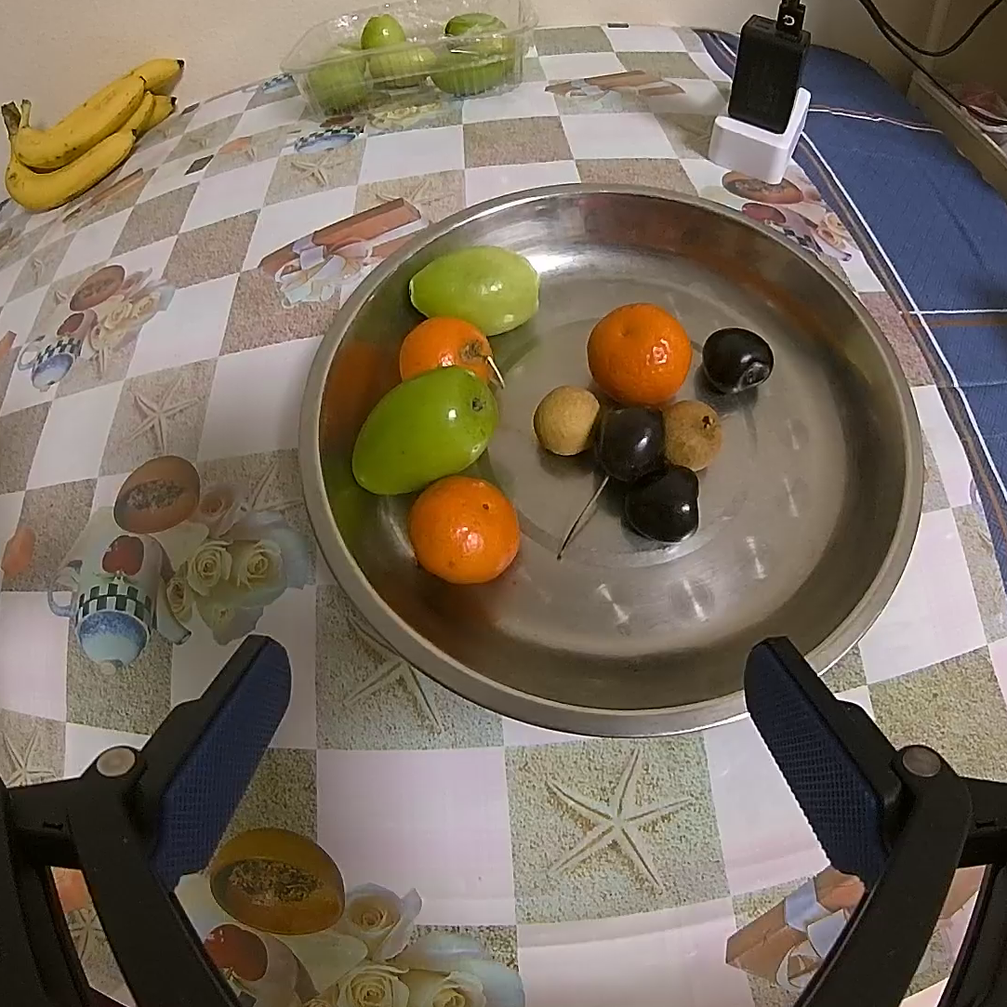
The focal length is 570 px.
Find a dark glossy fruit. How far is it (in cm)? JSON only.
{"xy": [663, 503], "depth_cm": 18.6}
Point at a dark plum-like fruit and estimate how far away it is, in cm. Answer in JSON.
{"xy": [632, 436], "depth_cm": 18.9}
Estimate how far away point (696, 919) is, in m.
0.134
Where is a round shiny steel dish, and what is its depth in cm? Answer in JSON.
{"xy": [621, 638], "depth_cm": 18.7}
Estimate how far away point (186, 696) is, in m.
0.185
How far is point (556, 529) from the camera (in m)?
0.205
